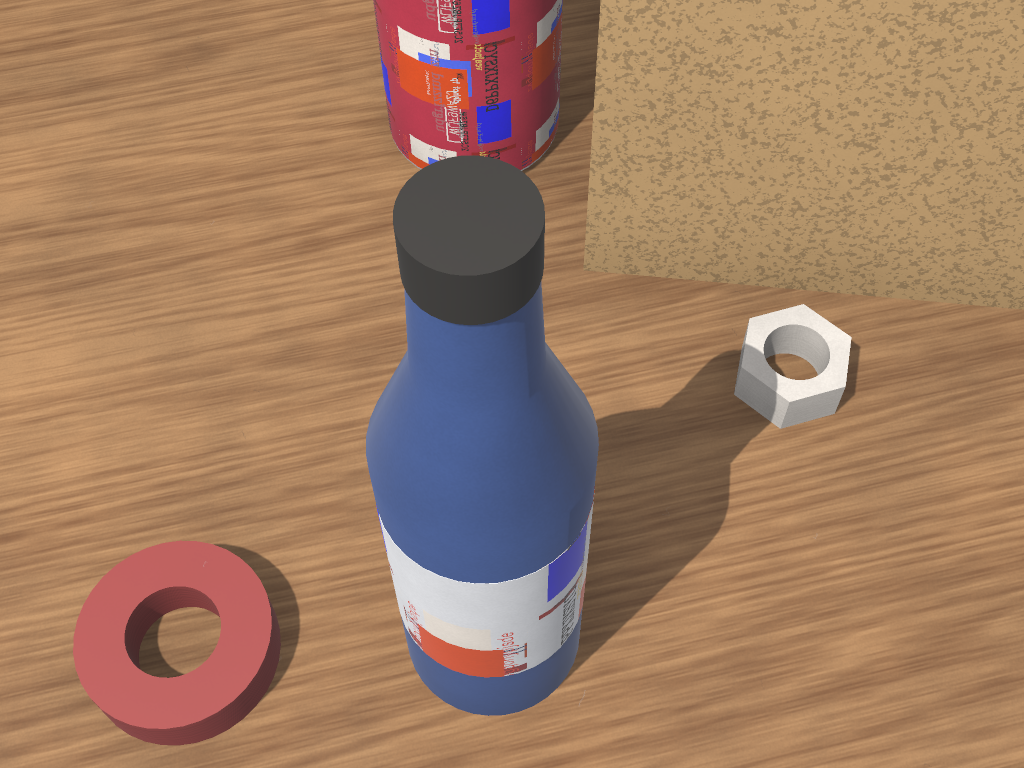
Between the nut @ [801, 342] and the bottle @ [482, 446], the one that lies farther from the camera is the nut.
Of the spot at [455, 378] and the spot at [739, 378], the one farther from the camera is the spot at [739, 378].
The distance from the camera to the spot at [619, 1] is 412 millimetres.
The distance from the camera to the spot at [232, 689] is 426 millimetres.
